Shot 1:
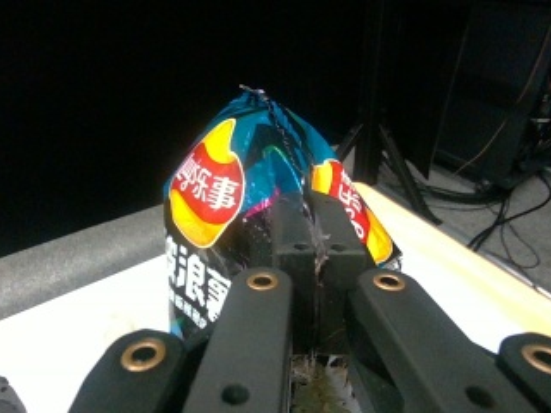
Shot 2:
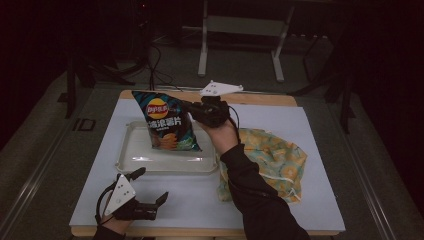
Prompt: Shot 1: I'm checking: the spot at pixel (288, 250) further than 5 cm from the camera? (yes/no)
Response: Yes.

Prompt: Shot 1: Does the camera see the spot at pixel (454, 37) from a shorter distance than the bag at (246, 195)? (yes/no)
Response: No.

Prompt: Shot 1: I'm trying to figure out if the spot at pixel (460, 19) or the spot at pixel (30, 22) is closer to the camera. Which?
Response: The spot at pixel (30, 22).

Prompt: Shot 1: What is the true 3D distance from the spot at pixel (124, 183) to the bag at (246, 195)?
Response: 110.8 cm.

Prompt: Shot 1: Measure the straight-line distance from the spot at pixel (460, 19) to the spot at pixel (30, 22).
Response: 123.0 cm.

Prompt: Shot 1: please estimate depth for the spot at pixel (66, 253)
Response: 130.9 cm.

